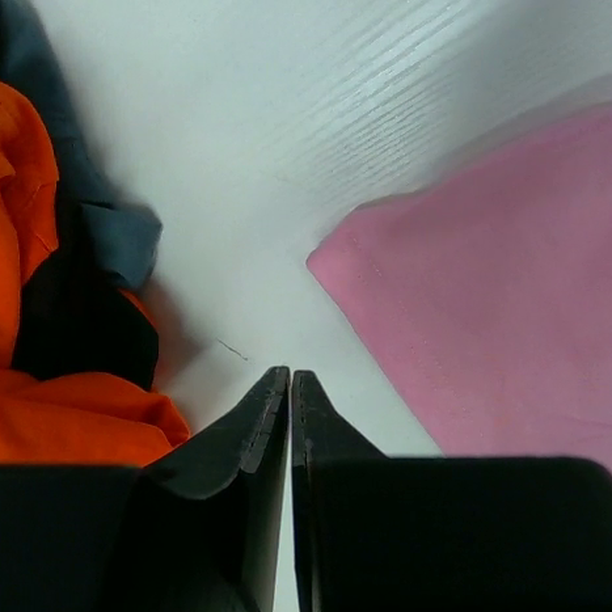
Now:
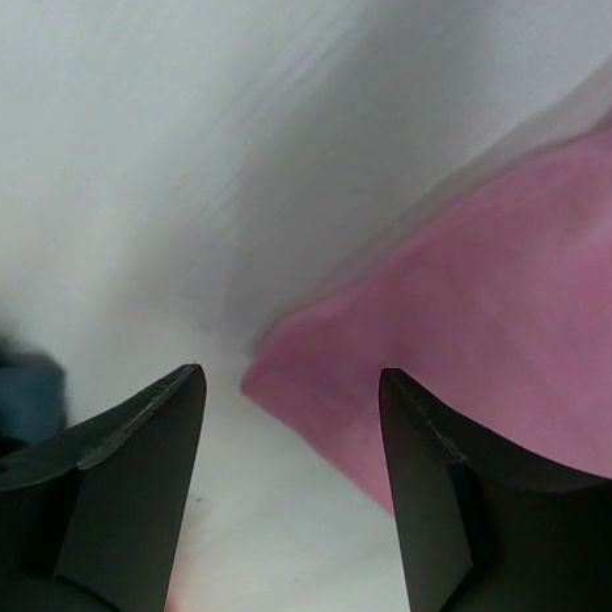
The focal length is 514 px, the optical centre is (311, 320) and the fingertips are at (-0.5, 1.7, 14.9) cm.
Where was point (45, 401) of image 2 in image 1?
[142, 246]
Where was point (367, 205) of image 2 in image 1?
[446, 124]
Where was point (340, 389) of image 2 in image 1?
[388, 283]
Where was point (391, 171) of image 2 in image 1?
[473, 97]
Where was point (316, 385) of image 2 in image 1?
[369, 275]
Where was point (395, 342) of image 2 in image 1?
[442, 249]
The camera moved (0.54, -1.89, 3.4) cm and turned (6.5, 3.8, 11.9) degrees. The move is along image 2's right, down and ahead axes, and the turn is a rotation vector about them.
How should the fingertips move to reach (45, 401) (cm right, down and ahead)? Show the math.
Match in image 1: (142, 246)
Lens distortion: small
Without the rotation = (142, 246) rotated by (-6.5, -3.8, -11.9) degrees = (99, 344)
Parallax in y = 344 - 401 = -57 px
Pixels from centre = 344 - 320 = 24 px
Depth = (focal length * move down - pixels from centre * move ahead) / parallax = (514 * (-1.89) - 24 * 3.4) / (-57) = (-971.46 - 81.6) / (-57) = -1053.06 / (-57) = 18.5 cm
Right of the camera = (x - centre x) * depth / focal length = (45 - 311) * 18.5 / 514 = -9.6 cm
Down from the camera = (y - centre y) * depth / focal length = (401 - 320) * 18.5 / 514 = 2.9 cm
Offset = (right, down, depth) - fingertips = (-9.6, 2.9, 18.5) - (-0.5, 1.7, 14.9) = (-9.1, 1.2, 3.6) cm
Between the fingers? no
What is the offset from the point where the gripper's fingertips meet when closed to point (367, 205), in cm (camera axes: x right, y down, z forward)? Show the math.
Match in image 1: (446, 124)
Lens distortion: small
Without the rotation = (446, 124) rotated by (-6.5, -3.8, -11.9) degrees = (371, 171)
Parallax in y = 171 - 205 = -34 px
Pixels from centre = 171 - 320 = -149 px
Depth = (focal length * move down - pixels from centre * move ahead) / parallax = (514 * (-1.89) - (-149) * 3.4) / (-34) = (-971.46 - (-506.6)) / (-34) = -464.86 / (-34) = 13.7 cm
Right of the camera = (x - centre x) * depth / focal length = (367 - 311) * 13.7 / 514 = 1.5 cm
Down from the camera = (y - centre y) * depth / focal length = (205 - 320) * 13.7 / 514 = -3.1 cm
Offset = (right, down, depth) - fingertips = (1.5, -3.1, 13.7) - (-0.5, 1.7, 14.9) = (2.0, -4.8, -1.2) cm
Between the fingers? no
